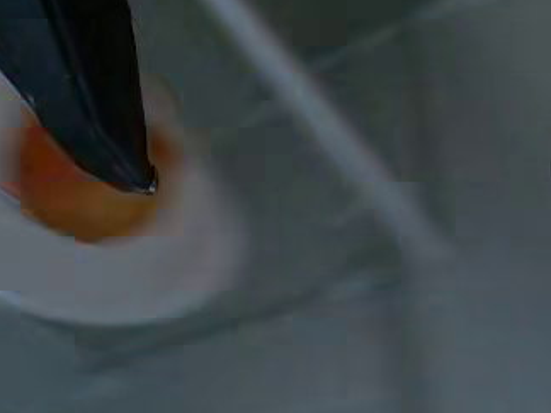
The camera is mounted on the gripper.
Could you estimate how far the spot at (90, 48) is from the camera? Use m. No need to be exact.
0.08

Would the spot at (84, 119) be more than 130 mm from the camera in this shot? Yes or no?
no

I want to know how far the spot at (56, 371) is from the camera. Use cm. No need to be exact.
44

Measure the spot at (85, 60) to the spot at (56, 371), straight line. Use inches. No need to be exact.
16

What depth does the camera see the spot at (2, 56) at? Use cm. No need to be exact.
8

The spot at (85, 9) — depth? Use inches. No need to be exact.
3

